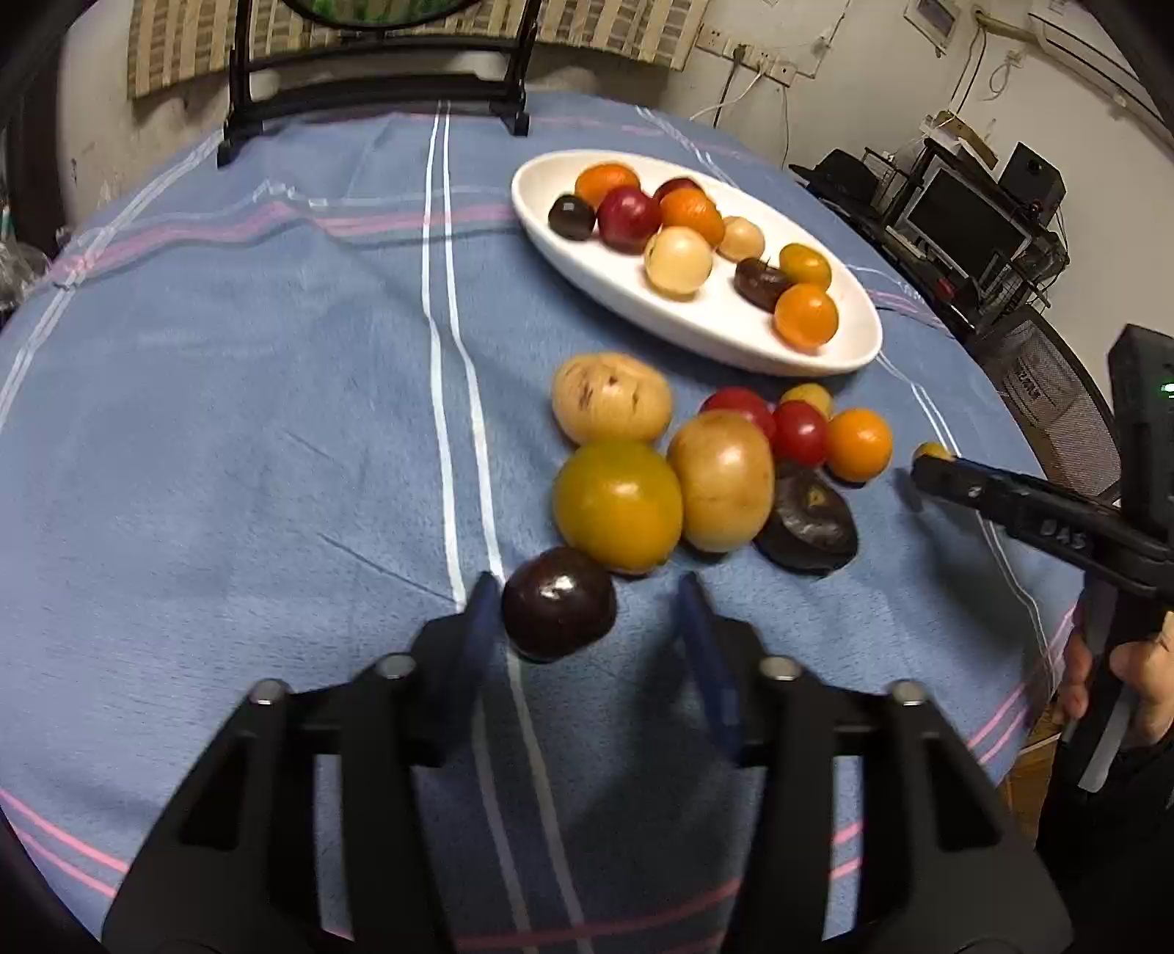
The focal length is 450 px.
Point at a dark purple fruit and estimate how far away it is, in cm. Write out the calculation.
Pixel: (560, 597)
Endpoints: (505, 628), (610, 576)
Apparent size = sqrt((610 - 505)^2 + (628 - 576)^2) = 117 px
Real size ≈ 3.1 cm
Depth = focal length * real size / apparent size = 450 * 3.1 / 117 = 11.9 cm
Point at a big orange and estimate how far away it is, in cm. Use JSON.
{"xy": [687, 207], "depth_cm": 23.6}
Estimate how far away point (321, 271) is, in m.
0.17
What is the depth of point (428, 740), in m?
0.06
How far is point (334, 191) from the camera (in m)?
0.24
